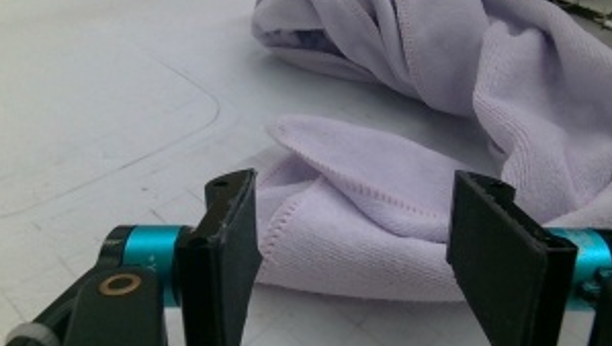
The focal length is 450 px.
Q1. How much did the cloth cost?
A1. The photo can't tell me that.

Q2. need distance point (150, 256) to the point at pixel (406, 175)
Give it in inches. Number only.
A2. 5.6

Q3. Please compare the point at pixel (406, 175) and point (430, 44) and say which is nearer to the camera.
A3. point at pixel (406, 175)

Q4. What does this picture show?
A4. A pale purple cloth lies crumpled on a white surface, with a black two-fingered gripper in front of it.

Q5. Checking: how far is point (205, 39) from point (113, 218)? Give it in inches. Number only.
A5. 7.1

Q6. Which is the more faraway one, point (3, 130) or point (610, 254)?
A6. point (3, 130)

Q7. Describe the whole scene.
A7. A light lavender cloth with stitched edges is bunched up on a whitish surface marked with faint lines. Two black gripper fingers with shiny blue parts reach in from the bottom of the view, on either side of the nearest fold.

